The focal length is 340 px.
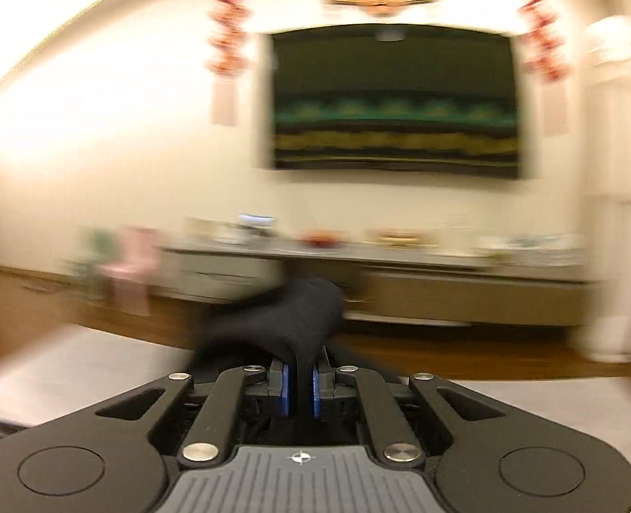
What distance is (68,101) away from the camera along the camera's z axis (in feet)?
6.524

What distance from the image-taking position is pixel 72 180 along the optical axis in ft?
6.997

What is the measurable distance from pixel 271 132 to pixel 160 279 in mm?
1232

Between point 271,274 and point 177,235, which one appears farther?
point 177,235

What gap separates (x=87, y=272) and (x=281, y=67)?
5.987ft

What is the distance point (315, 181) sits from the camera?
1766mm

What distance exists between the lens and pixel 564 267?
1.433 meters

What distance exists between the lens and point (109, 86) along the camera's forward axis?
1.906 meters

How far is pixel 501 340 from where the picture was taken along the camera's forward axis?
1.472m

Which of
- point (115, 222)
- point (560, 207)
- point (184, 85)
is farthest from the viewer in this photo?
point (115, 222)

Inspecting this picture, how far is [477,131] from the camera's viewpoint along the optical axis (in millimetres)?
1421

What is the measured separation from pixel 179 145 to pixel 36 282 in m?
2.004

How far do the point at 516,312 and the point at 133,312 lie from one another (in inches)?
83.21

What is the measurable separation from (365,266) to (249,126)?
99.5cm

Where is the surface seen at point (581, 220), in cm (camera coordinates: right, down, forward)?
(146.4, -21.7, 145.5)

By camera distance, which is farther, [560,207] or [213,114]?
[213,114]

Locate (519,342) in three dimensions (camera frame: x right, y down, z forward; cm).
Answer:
(101.7, 41.6, 144.8)

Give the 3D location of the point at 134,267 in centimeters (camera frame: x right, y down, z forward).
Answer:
(-114.9, 6.0, 196.1)

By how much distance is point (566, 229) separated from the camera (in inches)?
58.80

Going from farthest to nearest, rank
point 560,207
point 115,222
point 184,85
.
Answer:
point 115,222 → point 184,85 → point 560,207

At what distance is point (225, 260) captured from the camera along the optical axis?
1617 millimetres

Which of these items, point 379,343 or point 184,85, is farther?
point 184,85

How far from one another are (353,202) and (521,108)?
3.312ft
